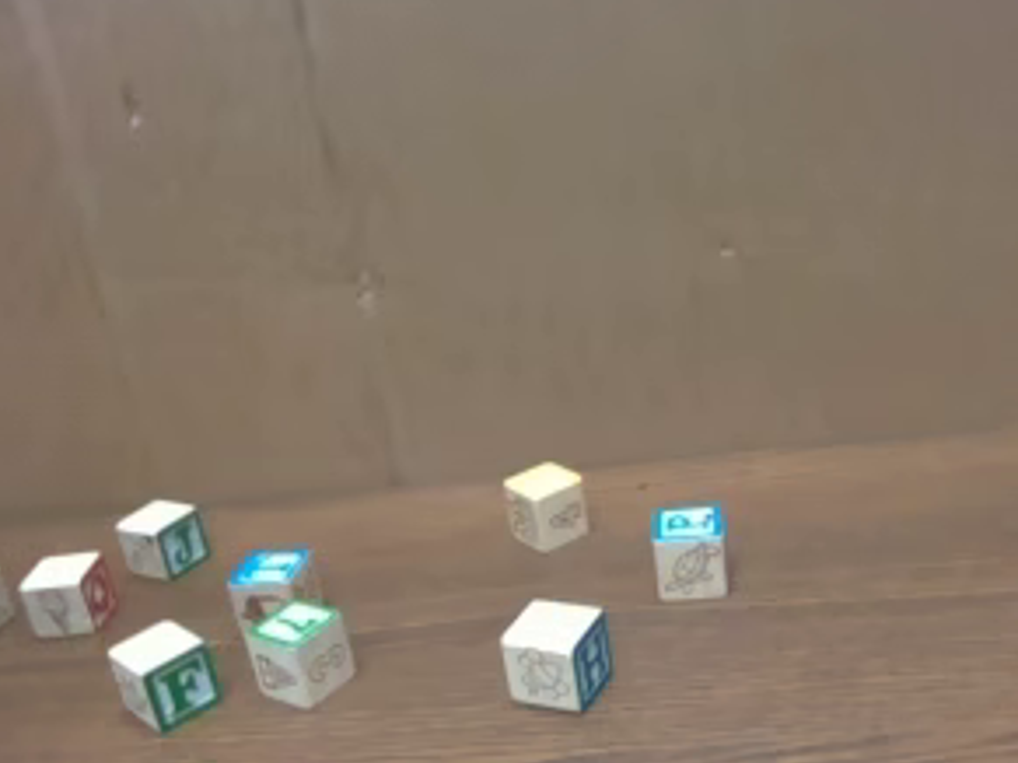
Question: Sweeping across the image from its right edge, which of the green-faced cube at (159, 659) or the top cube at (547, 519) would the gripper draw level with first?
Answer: the top cube

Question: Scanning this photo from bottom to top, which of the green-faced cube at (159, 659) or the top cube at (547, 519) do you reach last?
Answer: the top cube

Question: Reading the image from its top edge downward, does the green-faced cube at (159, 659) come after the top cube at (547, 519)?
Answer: yes

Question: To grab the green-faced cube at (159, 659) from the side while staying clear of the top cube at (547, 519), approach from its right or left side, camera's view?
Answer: left

